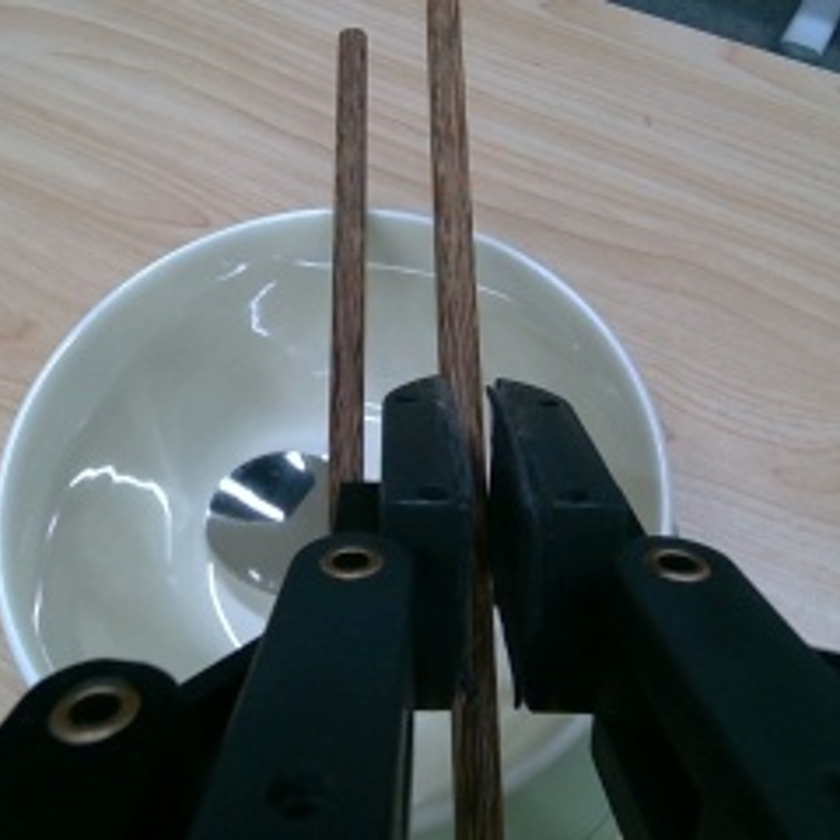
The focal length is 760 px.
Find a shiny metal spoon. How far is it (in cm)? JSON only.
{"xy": [267, 505], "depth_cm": 18.2}
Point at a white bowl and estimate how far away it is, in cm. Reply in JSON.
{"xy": [180, 390], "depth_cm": 17.5}
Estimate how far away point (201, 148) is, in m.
0.272
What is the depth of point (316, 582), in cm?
6.9
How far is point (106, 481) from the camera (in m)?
0.162
